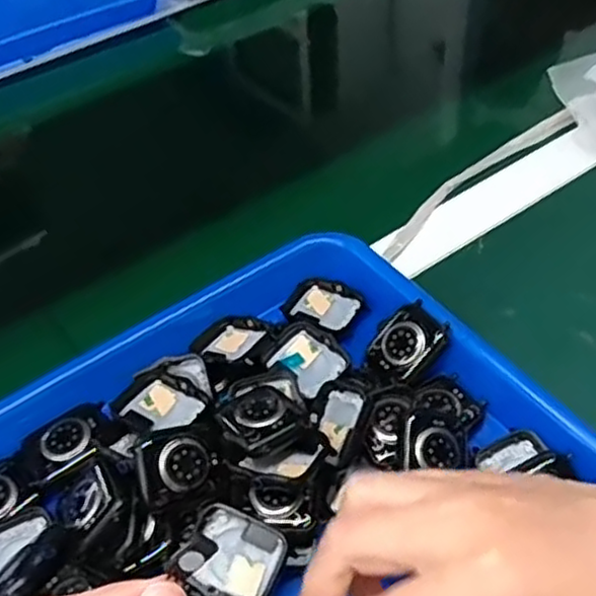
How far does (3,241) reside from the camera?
1.129 metres

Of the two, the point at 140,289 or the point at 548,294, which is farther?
the point at 140,289

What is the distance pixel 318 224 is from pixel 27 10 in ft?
1.803

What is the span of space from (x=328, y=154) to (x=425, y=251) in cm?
149.4

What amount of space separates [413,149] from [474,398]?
2.563 ft

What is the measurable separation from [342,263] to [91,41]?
431mm

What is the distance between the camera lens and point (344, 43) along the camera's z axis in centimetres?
165.9

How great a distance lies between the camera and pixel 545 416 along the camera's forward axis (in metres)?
0.347

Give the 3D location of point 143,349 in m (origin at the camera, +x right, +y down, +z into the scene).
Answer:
(-0.093, 0.031, 0.435)

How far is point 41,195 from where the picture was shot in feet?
3.738

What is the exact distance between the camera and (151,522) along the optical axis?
12.89 inches

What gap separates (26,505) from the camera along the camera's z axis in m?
0.344

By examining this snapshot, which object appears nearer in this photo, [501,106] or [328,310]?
[328,310]

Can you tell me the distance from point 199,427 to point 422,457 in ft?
0.351

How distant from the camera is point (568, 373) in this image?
41.3cm

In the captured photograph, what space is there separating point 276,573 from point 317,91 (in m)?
1.804

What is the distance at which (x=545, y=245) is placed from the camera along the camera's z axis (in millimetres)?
475

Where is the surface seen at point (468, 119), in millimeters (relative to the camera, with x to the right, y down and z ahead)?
(250, -262, 1043)

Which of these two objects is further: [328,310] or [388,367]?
[328,310]

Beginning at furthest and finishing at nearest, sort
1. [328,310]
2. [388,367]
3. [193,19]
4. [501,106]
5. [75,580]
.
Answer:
[501,106]
[193,19]
[328,310]
[388,367]
[75,580]

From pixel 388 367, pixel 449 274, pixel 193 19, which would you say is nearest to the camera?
pixel 388 367

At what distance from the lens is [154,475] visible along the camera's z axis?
324 mm

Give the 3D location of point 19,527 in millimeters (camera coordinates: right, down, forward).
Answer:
(-130, 107, 340)
